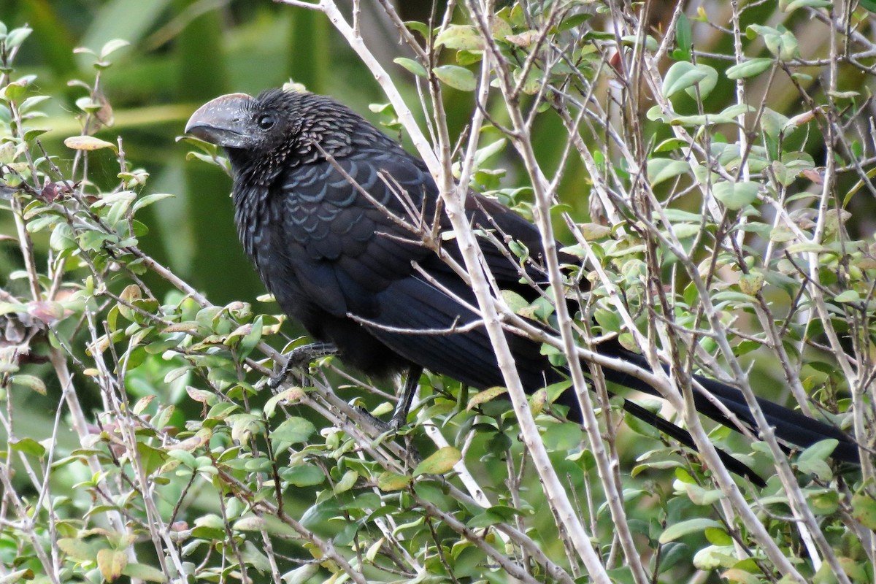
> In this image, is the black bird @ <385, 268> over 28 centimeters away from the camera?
yes
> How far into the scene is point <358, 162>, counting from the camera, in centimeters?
Depth: 61.7 centimeters.
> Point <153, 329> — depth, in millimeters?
About 486 millimeters from the camera.
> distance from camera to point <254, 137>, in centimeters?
It's roughly 64.6 centimeters from the lens.
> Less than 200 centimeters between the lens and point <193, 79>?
yes
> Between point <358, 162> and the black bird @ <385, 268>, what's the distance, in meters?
Straight line: 0.050 meters.
